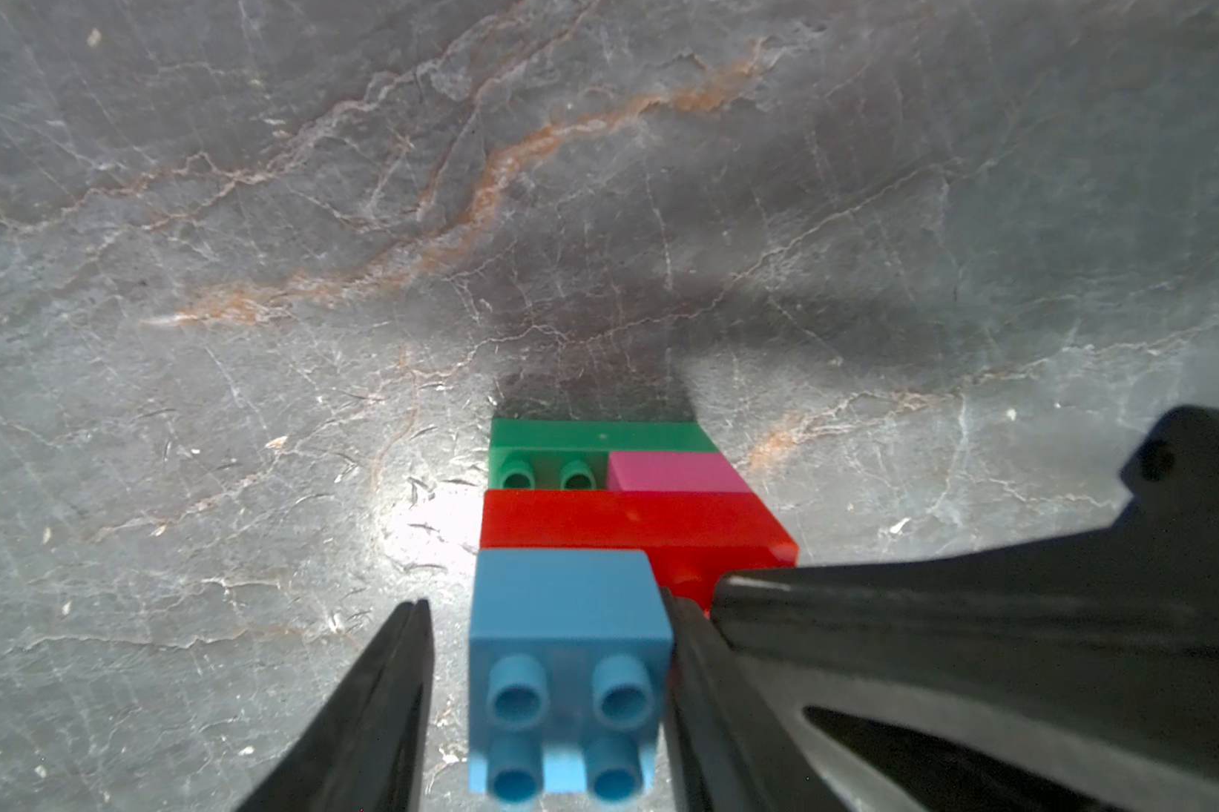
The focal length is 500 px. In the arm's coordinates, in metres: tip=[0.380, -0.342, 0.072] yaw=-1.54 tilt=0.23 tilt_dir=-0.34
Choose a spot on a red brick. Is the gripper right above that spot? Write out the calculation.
Red brick: pixel (627, 522)
Where the gripper would land: (537, 637)
Gap right in the picture ≈ 0.019 m
Gap up in the picture ≈ 0.015 m
Picture right, in the arm's axes = (cos(yaw), sin(yaw)) = (cos(-1.54), sin(-1.54)) = (0.031, -1.000)
Picture up, in the arm's axes = (-sin(yaw), cos(yaw)) = (1.000, 0.031)
Move = gap right × picture right + gap up × picture up = 0.019 × (0.031, -1.000) + 0.015 × (1.000, 0.031) = (0.016, -0.019) m
New position = tip + move = (0.380, -0.342) + (0.016, -0.019) = (0.396, -0.361) m
Length of the move = √(0.016² + (-0.019)²) = 0.025 m
Lined up (within 0.02 m)? 0.025 ≥ 0.02, so no
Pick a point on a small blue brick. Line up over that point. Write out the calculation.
Small blue brick: pixel (560, 616)
Where the gripper would land: (537, 637)
Gap right in the picture ≈ 0.002 m
Gap up in the picture ≈ 0.015 m
Picture right, in the arm's axes = (cos(yaw), sin(yaw)) = (cos(-1.54), sin(-1.54)) = (0.031, -1.000)
Picture up, in the arm's axes = (-sin(yaw), cos(yaw)) = (1.000, 0.031)
Move = gap right × picture right + gap up × picture up = 0.002 × (0.031, -1.000) + 0.015 × (1.000, 0.031) = (0.015, -0.002) m
New position = tip + move = (0.380, -0.342) + (0.015, -0.002) = (0.395, -0.344) m
Length of the move = √(0.015² + (-0.002)²) = 0.015 m
Lined up already (within 0.02 m)? 0.015 < 0.02, so yes
